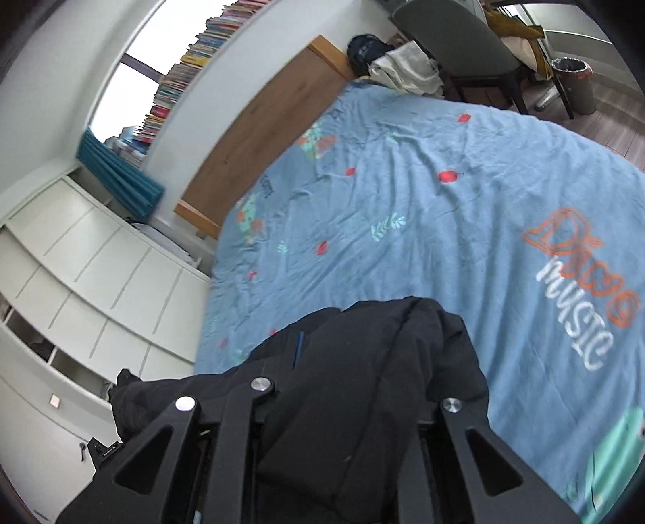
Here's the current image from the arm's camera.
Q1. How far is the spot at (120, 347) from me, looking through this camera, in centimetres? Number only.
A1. 95.6

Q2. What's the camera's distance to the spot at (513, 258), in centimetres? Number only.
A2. 24.3

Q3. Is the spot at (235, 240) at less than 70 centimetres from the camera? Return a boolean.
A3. false

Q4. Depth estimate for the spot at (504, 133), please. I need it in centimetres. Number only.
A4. 33.6

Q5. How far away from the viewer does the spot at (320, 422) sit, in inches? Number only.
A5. 2.6

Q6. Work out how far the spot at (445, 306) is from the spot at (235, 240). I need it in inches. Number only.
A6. 48.0

